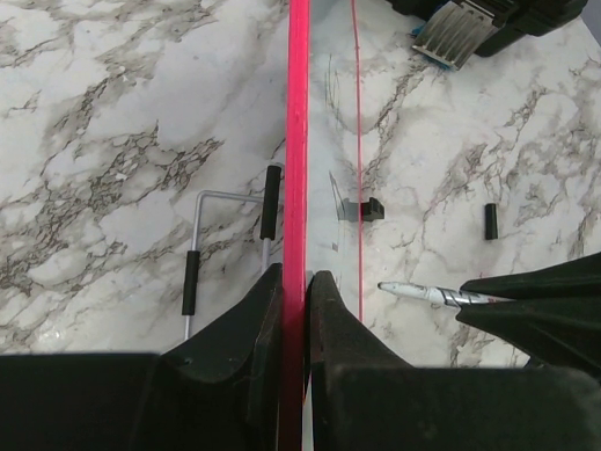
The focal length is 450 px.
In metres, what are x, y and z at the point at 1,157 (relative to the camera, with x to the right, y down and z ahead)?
(-0.224, -0.051, 0.344)

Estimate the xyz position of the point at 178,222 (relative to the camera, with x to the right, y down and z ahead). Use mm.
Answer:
(-101, -3, 381)

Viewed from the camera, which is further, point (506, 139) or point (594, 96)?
point (594, 96)

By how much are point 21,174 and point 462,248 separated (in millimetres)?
412

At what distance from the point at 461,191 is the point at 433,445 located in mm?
495

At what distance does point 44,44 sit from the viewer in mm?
369

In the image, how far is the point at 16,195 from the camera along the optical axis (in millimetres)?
343

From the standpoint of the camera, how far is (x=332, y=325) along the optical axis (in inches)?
3.77

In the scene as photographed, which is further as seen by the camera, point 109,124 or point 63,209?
point 109,124

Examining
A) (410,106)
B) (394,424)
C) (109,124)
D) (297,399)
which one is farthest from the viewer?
(410,106)

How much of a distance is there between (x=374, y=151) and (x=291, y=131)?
349 mm

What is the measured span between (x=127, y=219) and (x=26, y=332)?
0.351 ft

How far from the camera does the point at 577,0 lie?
424 millimetres

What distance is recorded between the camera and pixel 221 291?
15.08 inches

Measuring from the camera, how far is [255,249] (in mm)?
400

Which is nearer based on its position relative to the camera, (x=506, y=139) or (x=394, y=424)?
(x=394, y=424)

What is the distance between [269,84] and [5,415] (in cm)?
42.8

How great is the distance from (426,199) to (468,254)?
0.075 metres

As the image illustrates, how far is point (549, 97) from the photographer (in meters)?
0.575

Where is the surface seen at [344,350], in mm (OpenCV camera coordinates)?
(8, 23, 82)

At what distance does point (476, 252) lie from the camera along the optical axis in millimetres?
486

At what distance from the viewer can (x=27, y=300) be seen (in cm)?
33.3

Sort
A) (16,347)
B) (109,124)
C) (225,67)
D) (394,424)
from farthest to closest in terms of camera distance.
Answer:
(225,67), (109,124), (16,347), (394,424)
